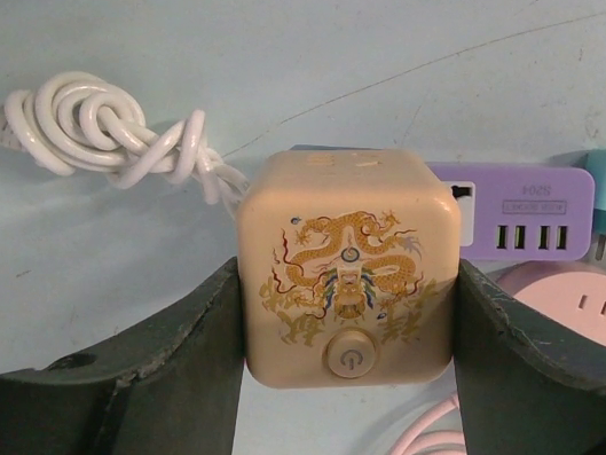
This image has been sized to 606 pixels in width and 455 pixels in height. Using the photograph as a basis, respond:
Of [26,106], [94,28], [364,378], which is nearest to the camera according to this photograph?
[364,378]

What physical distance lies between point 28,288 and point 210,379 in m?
0.27

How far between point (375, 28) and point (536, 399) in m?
0.24

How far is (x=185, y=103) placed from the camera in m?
0.29

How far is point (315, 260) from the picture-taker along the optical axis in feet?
0.40

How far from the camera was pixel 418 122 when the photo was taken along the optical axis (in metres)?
0.27

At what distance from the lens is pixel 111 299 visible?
1.052 ft

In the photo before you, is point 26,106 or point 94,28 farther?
point 94,28

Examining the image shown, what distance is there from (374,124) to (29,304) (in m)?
0.24

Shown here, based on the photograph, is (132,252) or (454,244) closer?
(454,244)

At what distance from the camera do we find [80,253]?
318mm

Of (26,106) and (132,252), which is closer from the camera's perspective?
(26,106)

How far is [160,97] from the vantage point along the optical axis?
29.1 cm

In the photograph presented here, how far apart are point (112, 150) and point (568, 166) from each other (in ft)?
0.82

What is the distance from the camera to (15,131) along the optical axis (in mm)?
257

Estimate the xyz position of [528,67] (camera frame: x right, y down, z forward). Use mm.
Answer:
(125, -89, 257)

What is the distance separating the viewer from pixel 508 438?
8.2cm

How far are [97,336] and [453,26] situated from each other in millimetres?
283

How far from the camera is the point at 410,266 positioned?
0.12m

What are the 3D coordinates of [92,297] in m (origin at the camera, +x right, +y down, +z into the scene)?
(-0.129, 0.043, 0.322)

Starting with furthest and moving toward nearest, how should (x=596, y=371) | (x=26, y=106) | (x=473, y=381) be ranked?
(x=26, y=106), (x=473, y=381), (x=596, y=371)

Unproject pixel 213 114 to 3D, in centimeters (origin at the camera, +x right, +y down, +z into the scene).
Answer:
(-5.0, -6.5, 28.8)

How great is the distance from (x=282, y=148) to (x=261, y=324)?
173 mm
